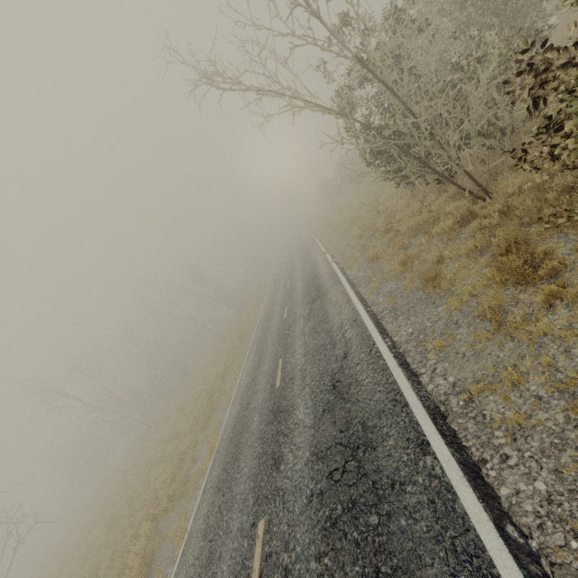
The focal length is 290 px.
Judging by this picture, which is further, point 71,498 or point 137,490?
point 71,498

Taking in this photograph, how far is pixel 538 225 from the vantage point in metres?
5.41

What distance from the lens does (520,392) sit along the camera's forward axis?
3.58 metres

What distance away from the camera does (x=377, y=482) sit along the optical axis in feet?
13.3

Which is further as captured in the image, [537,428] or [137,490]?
[137,490]

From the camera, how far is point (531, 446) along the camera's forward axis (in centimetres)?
311

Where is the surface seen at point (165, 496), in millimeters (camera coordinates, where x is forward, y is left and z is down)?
(10797, 4606, 7743)

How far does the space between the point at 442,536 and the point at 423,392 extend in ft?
6.44

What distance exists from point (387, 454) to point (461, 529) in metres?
1.34

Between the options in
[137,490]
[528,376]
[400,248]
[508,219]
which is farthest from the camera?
[137,490]

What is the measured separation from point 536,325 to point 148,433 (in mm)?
31785

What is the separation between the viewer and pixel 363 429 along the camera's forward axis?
4996 mm

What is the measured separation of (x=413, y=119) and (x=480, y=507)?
7.20 metres

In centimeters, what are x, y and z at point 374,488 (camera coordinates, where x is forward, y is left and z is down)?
(404, -119, 278)

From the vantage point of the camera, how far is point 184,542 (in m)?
7.52

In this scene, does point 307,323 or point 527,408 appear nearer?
point 527,408

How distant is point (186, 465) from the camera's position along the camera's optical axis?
12.4 metres

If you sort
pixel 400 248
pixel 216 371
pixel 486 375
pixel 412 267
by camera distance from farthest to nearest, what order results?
1. pixel 216 371
2. pixel 400 248
3. pixel 412 267
4. pixel 486 375

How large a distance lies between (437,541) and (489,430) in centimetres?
138

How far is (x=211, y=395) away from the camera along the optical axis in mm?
16219

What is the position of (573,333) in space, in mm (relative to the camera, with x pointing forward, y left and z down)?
(3480, -3432, 538)

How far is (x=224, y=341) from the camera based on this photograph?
94.4ft
